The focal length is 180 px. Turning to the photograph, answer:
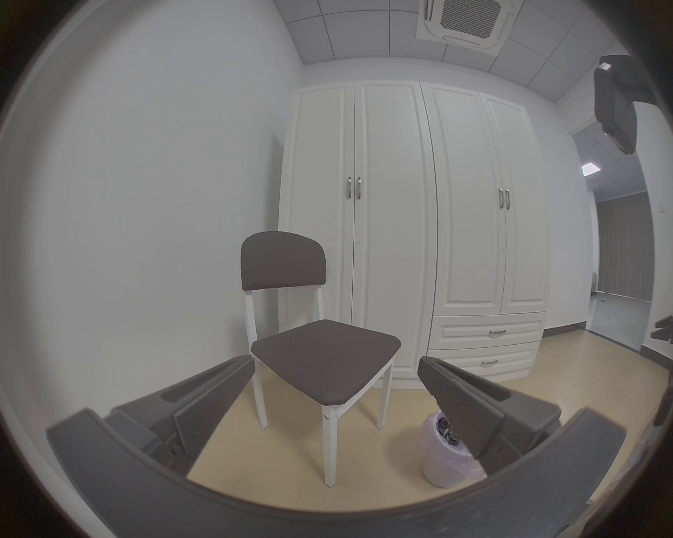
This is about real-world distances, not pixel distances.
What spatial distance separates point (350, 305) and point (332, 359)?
43.3 centimetres

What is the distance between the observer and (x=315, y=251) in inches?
30.64

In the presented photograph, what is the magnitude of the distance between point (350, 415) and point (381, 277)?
26.35 inches

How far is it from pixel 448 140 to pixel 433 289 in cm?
78.1

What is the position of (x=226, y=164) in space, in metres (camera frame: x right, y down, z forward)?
(-0.553, -0.534, 0.760)

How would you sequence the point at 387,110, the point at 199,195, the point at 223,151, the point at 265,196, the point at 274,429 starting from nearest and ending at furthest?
the point at 274,429 < the point at 199,195 < the point at 223,151 < the point at 387,110 < the point at 265,196

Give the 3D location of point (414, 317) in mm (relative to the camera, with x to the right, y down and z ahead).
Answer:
(381, 235, 826)

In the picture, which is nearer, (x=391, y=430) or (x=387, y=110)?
(x=391, y=430)

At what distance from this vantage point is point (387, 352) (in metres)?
0.503

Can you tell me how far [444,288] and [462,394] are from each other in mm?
882

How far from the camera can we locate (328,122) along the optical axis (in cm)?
83.3

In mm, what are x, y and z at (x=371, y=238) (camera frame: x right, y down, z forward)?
(166, -146, 840)

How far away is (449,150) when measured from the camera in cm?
73.1

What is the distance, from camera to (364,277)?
85.8 centimetres

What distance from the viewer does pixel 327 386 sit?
34.6 cm

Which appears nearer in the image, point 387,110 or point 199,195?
point 199,195

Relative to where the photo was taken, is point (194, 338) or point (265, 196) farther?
point (265, 196)

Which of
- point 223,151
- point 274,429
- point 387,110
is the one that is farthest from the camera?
point 387,110

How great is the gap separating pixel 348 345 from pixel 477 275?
72.4cm

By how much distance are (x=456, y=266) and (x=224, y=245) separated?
1.133 metres

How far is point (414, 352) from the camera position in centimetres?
83.4

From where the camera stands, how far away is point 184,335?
58.1cm

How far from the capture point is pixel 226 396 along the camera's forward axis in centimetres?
6.4
